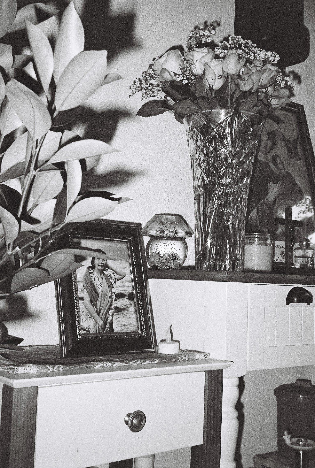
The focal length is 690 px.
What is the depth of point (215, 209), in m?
1.319
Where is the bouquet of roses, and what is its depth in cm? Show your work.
Pixel: (212, 77)
Edge pixels: (132, 83), (287, 77)
Size in pixels = sqrt((287 - 132)^2 + (83 - 77)^2) = 155 px
Actual size ≈ 29.3 cm
Depth = focal length * actual size / size in pixels = 690 * 29.3 / 155 = 130.4 cm
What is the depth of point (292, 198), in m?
1.704
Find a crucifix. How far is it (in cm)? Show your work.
Pixel: (289, 235)
Edge pixels: (288, 207), (290, 269)
Size in pixels = sqrt((290 - 288)^2 + (269 - 207)^2) = 62 px
Actual size ≈ 14.4 cm
Depth = focal length * actual size / size in pixels = 690 * 14.4 / 62 = 160.3 cm
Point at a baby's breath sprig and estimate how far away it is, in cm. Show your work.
Pixel: (246, 50)
Edge pixels: (218, 44), (278, 58)
Size in pixels = sqrt((278 - 218)^2 + (58 - 44)^2) = 62 px
Actual size ≈ 12.1 cm
Depth = focal length * actual size / size in pixels = 690 * 12.1 / 62 = 134.7 cm
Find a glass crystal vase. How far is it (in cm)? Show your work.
Pixel: (221, 183)
Edge pixels: (217, 269), (224, 110)
Size in pixels = sqrt((224 - 217)^2 + (269 - 110)^2) = 159 px
Actual size ≈ 30.3 cm
Depth = focal length * actual size / size in pixels = 690 * 30.3 / 159 = 131.5 cm
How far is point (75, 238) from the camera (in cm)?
120.9
